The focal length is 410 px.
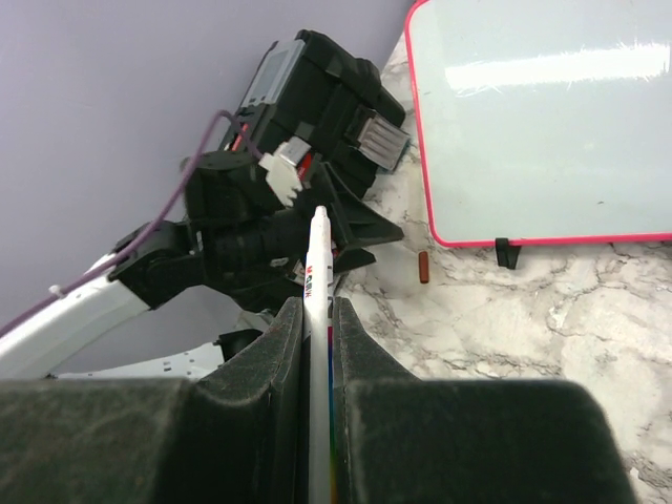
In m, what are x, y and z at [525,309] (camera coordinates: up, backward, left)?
(-0.056, -0.415, -0.189)

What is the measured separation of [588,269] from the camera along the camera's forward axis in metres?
0.39

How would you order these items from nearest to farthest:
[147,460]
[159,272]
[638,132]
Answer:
[147,460] < [638,132] < [159,272]

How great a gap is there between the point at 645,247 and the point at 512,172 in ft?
0.43

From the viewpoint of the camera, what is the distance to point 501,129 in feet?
1.35

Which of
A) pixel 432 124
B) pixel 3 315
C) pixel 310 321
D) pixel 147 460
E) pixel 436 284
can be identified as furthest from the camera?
pixel 3 315

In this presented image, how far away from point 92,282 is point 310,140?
0.33 m

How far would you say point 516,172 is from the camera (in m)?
0.41

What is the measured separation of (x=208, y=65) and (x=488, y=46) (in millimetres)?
477

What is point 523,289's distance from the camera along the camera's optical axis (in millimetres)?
425

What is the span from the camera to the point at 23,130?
58.4 cm

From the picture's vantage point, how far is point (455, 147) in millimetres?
455

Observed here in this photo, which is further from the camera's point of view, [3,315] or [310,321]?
[3,315]

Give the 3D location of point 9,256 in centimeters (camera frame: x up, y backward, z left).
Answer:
(-0.4, -61.3, 49.5)

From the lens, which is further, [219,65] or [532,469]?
[219,65]

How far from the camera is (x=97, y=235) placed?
668 millimetres

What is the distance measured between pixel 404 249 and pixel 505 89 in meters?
0.24

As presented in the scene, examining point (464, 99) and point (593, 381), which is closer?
point (593, 381)

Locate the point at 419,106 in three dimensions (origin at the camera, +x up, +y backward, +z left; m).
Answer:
(0.173, -0.481, -0.094)

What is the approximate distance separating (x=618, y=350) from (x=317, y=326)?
0.33 metres

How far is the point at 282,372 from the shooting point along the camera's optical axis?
0.09m

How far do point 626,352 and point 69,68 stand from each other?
0.77 metres

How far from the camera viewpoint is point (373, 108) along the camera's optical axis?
2.052 ft
